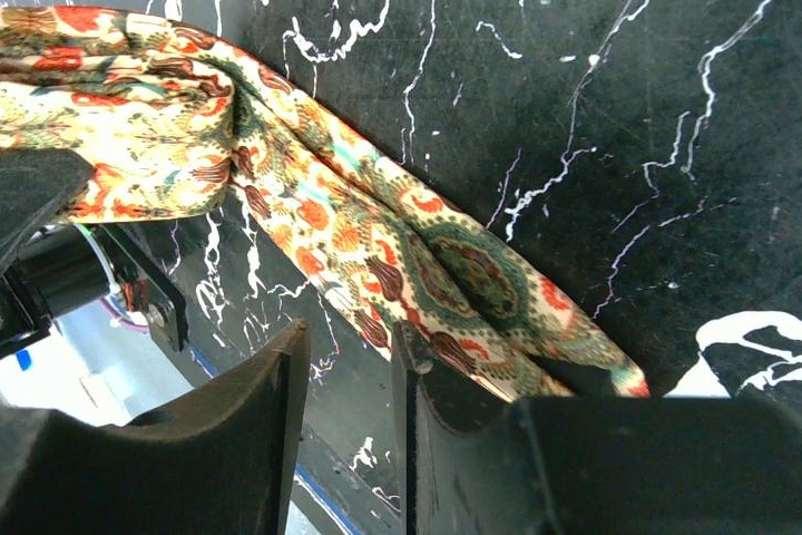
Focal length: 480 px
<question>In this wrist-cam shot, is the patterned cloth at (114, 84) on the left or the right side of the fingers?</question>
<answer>left</answer>
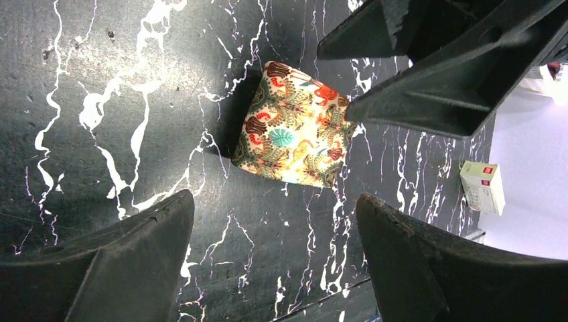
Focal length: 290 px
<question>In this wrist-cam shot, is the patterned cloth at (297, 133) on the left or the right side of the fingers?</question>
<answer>right</answer>
